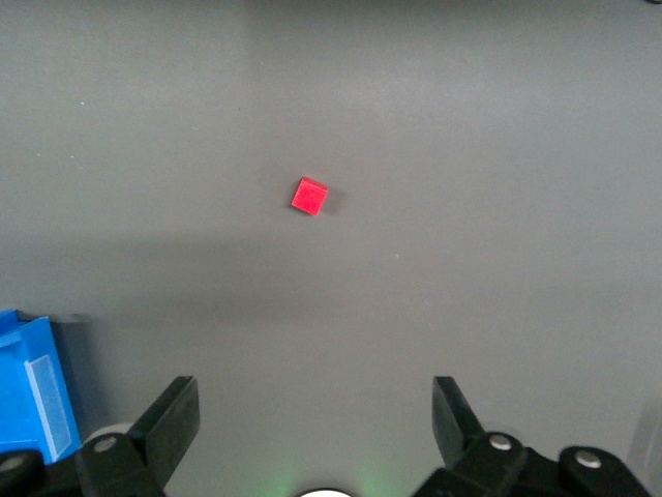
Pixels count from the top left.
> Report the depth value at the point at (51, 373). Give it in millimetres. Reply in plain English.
Its depth is about 552 mm.
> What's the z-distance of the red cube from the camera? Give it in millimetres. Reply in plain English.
Depth: 509 mm.
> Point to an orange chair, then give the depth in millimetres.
I don't see any orange chair in this image.
